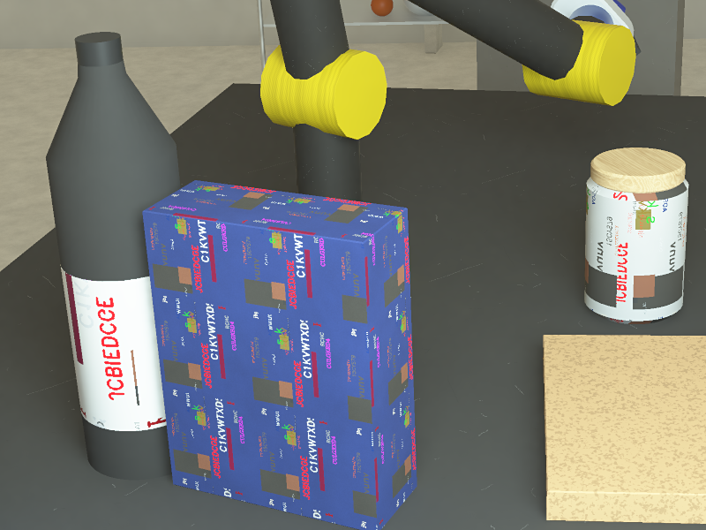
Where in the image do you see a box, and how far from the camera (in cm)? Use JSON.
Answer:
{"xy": [286, 349], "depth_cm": 89.9}

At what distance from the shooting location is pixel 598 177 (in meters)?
1.165

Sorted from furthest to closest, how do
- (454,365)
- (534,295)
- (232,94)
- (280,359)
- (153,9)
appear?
(153,9) → (232,94) → (534,295) → (454,365) → (280,359)

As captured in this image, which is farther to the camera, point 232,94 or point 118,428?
point 232,94

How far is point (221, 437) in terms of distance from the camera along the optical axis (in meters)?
0.954

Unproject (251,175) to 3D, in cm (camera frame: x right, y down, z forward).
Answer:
(-11.6, -10.3, 160.1)

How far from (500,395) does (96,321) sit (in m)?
0.327

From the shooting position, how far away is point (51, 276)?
1.355 metres

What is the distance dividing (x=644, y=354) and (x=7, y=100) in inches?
137.04

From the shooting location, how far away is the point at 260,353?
910mm

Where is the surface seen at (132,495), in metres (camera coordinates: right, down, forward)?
(-0.154, 0.162, 0.981)

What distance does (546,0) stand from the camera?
2248 millimetres

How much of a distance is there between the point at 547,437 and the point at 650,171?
0.925ft

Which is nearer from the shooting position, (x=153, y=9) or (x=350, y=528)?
(x=350, y=528)

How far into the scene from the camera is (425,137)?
5.579ft

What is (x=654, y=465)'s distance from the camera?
0.943m

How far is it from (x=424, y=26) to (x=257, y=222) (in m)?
3.874

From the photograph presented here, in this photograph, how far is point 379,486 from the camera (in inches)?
36.02
